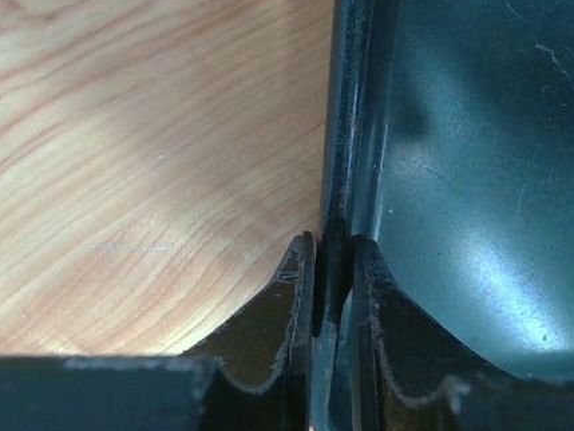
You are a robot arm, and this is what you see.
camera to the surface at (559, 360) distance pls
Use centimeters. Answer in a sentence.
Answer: The distance from the camera to the surface at (559, 360) comes out to 19 centimeters.
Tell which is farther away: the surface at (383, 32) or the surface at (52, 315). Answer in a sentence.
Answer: Checking the surface at (383, 32) against the surface at (52, 315), the farther from the camera turns out to be the surface at (52, 315).
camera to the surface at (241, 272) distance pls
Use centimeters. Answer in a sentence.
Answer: As far as I can tell, the surface at (241, 272) is 17 centimeters from the camera.
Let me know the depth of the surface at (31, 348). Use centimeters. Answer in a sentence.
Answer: As far as I can tell, the surface at (31, 348) is 18 centimeters from the camera.
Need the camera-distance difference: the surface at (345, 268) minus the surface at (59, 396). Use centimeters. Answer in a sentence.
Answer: Along the optical axis, the surface at (345, 268) is offset behind the surface at (59, 396) by 11 centimeters.
